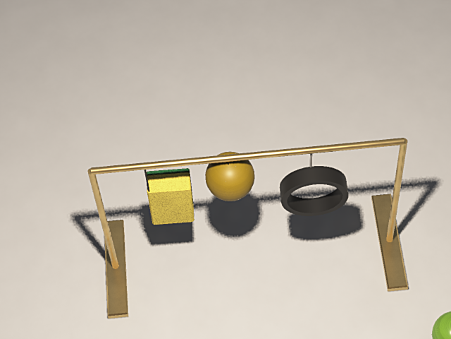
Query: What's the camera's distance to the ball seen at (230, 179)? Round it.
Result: 162 cm.
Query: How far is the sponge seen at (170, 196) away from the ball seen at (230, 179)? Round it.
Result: approx 10 cm
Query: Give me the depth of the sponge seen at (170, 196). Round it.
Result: I'd estimate 167 cm.
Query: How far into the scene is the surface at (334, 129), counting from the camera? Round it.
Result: The surface at (334, 129) sits about 196 cm away.
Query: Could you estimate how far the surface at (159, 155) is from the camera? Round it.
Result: About 195 cm from the camera.
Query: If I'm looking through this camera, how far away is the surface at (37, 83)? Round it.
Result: The surface at (37, 83) sits about 203 cm away.
